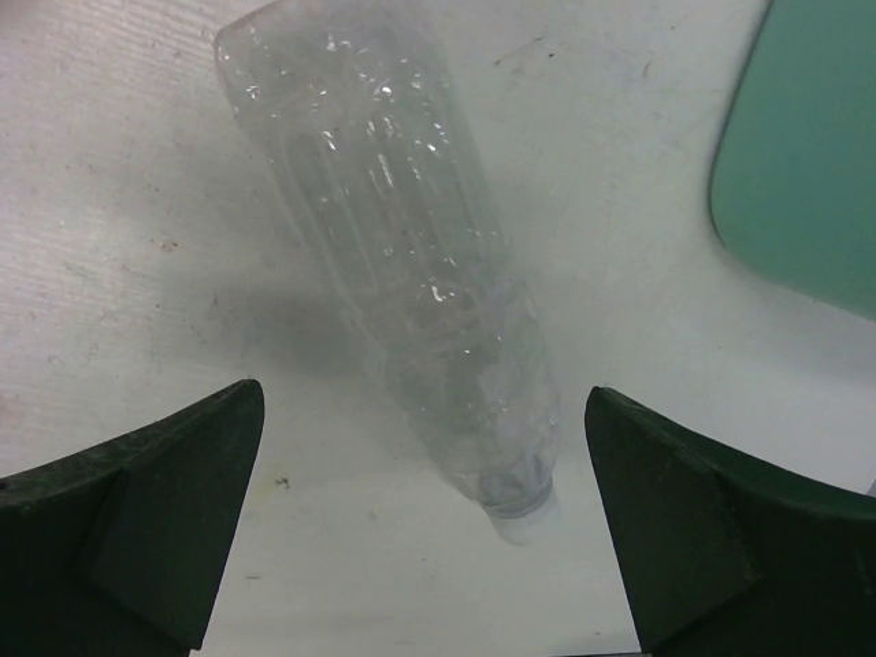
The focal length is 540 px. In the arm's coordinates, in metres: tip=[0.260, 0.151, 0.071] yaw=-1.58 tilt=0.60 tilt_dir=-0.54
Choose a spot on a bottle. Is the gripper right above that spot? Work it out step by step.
Bottle: at (336, 85)
Spot straight below the gripper: (369, 317)
Gap right in the image ≈ -0.009 m
Gap up in the image ≈ 0.082 m
Image right, in the arm's axes = (cos(yaw), sin(yaw)) = (cos(-1.58), sin(-1.58)) = (-0.009, -1.000)
Image up, in the arm's axes = (-sin(yaw), cos(yaw)) = (1.000, -0.009)
Move = gap right * image right + gap up * image up = -0.009 * (-0.009, -1.000) + 0.082 * (1.000, -0.009) = (0.082, 0.008) m
Goal = tip + move = (0.260, 0.151) + (0.082, 0.008) = (0.342, 0.159) m
Length of the move = sqrt(0.082^2 + 0.008^2) = 0.082 m
Lined up (within 0.02 m)? 0.082 >= 0.02, so no
